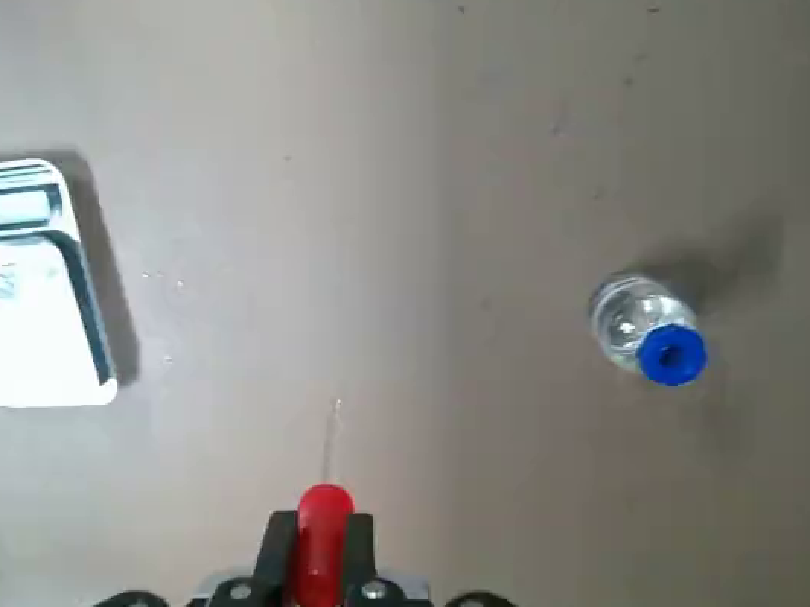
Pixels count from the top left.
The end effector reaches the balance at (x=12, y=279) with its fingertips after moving 266 mm to the left, 62 mm up and 319 mm forward.
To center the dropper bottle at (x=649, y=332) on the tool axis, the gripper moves 180 mm to the right and 33 mm up.
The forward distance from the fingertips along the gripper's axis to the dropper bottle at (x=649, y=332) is 195 mm.
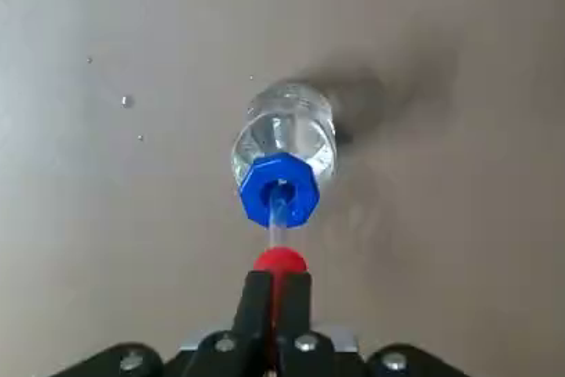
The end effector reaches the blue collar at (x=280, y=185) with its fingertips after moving 6 mm to the left, 10 mm up and 94 mm forward.
